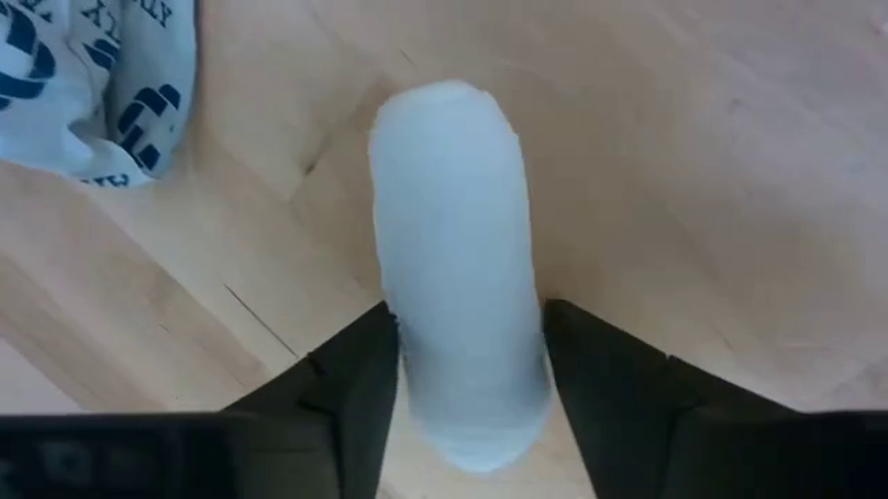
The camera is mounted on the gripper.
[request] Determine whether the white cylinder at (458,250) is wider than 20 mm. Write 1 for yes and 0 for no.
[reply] 1
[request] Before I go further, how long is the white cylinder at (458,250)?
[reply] 89 mm
